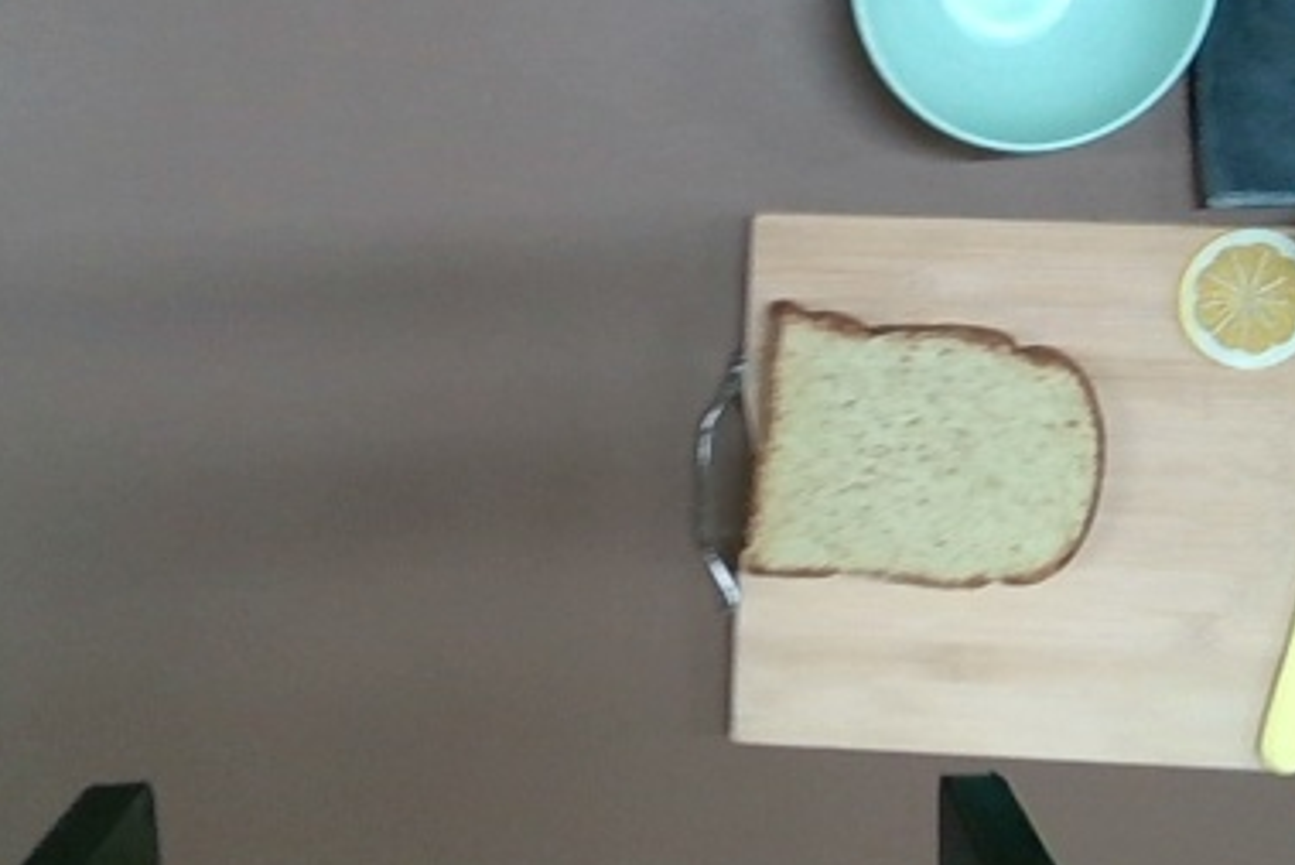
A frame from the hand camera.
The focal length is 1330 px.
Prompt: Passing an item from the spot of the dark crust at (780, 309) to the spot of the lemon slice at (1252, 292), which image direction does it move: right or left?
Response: Right.

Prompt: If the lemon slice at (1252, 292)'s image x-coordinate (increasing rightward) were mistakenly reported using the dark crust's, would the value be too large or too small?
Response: Too small.

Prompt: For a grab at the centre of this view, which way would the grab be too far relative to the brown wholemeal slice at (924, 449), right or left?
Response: Left.

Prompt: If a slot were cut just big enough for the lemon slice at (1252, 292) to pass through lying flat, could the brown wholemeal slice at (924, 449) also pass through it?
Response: No.

